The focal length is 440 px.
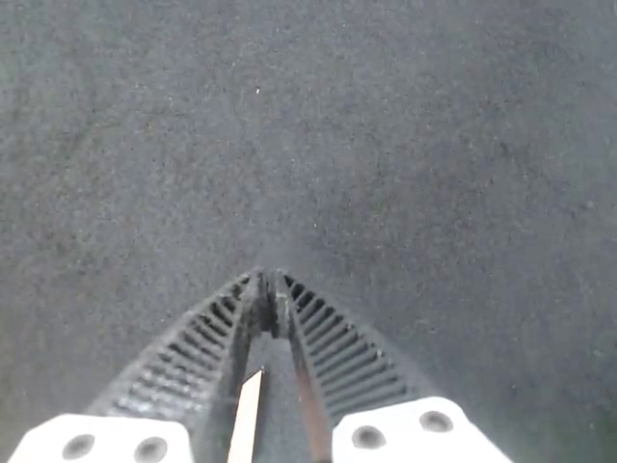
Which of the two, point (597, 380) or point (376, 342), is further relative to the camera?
point (597, 380)

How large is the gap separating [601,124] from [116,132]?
189 mm

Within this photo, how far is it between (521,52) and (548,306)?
99mm

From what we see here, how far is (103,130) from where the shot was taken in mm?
172

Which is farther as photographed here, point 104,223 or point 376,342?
point 104,223

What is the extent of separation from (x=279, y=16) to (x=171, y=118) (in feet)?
0.195

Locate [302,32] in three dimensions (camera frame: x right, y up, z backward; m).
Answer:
(0.000, 0.077, -0.176)

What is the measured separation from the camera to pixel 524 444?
0.516 ft

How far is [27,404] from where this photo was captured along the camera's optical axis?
159mm

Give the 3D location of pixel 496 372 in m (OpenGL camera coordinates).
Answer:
(0.071, -0.054, -0.160)

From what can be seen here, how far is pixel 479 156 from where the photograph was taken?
170 millimetres

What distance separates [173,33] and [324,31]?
0.061m

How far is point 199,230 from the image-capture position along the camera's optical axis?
0.167m

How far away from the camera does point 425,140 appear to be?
0.171 m

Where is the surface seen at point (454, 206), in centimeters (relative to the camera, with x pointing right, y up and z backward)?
(5.8, 0.7, -16.8)

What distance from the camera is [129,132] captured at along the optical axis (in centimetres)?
17.2

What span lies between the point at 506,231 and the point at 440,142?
0.042 m

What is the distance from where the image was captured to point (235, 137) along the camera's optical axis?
0.561 feet

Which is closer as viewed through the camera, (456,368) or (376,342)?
(376,342)

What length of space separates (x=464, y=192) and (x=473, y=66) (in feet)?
0.168

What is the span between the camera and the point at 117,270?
0.165 meters
